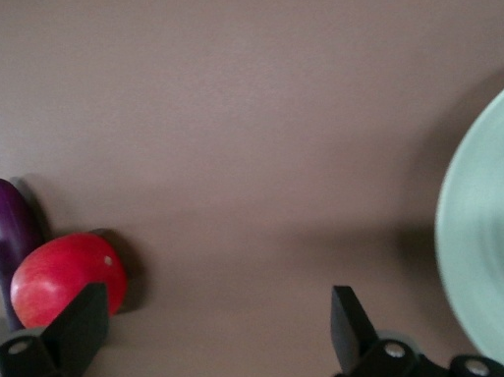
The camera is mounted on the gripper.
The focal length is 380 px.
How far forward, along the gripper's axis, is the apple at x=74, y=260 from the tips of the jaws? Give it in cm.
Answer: Approx. 10.8 cm.
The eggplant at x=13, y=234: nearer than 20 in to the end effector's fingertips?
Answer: Yep.
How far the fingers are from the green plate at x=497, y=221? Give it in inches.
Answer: Approx. 6.8 in.
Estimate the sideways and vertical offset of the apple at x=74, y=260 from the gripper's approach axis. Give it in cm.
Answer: Left 11.4 cm, down 2.9 cm.
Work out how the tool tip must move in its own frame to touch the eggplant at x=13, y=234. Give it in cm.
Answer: Left 18.7 cm, down 2.6 cm, forward 15.6 cm.
